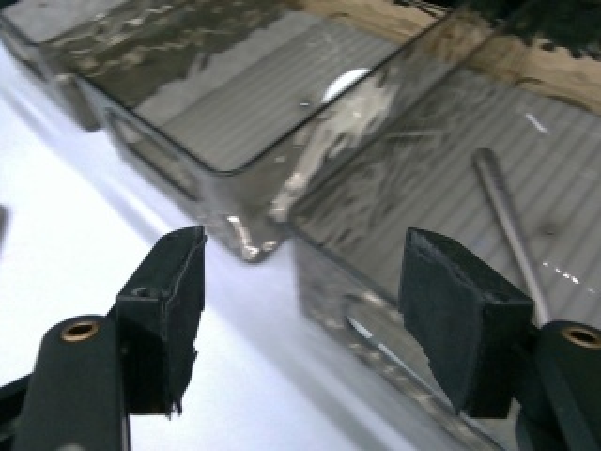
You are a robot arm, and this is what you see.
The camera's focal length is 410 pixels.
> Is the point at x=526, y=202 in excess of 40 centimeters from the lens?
Nope.
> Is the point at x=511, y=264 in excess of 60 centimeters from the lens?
Nope.
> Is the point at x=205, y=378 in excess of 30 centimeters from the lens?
Nope.
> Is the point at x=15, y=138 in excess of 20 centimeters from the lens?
Yep.
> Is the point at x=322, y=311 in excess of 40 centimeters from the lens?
Nope.
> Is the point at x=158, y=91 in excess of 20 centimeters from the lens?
Yep.
